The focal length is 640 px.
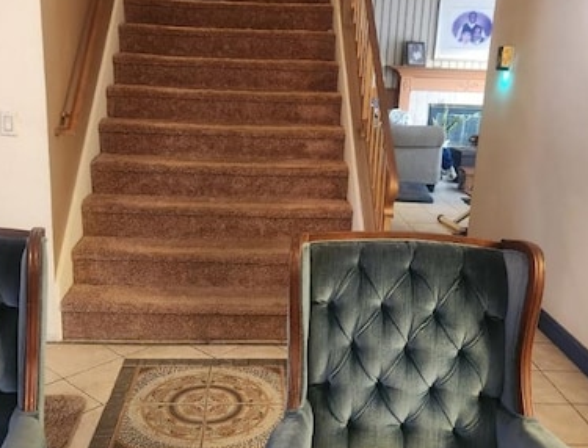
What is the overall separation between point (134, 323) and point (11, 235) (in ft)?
5.21

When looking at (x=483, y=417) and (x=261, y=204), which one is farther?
(x=261, y=204)

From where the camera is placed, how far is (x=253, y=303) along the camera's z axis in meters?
3.04

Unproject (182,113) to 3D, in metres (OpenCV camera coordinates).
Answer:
(-0.66, -0.65, 3.76)

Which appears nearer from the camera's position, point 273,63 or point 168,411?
point 168,411

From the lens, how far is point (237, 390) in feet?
8.56

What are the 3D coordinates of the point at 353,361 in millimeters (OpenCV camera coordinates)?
(143, 332, 1557)

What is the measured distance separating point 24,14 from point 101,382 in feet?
5.01

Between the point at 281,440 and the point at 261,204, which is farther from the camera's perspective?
the point at 261,204

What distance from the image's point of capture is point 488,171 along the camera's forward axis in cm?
410

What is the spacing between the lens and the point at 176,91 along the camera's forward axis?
147 inches

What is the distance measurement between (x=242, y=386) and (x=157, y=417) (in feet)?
1.29

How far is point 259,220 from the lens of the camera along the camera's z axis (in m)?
3.38

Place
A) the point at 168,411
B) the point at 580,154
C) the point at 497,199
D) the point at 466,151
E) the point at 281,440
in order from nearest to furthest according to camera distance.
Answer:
the point at 281,440, the point at 168,411, the point at 580,154, the point at 497,199, the point at 466,151

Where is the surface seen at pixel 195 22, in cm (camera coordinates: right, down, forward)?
(-66, -133, 420)

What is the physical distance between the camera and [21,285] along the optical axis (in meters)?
1.43

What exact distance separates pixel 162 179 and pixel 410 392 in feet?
7.34

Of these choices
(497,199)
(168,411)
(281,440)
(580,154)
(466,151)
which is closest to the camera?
(281,440)

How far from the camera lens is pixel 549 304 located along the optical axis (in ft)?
10.9

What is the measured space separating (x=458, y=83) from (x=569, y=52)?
631cm

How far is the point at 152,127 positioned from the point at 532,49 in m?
2.13

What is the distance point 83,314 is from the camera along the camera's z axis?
9.73ft

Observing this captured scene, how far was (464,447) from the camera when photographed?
1.55m
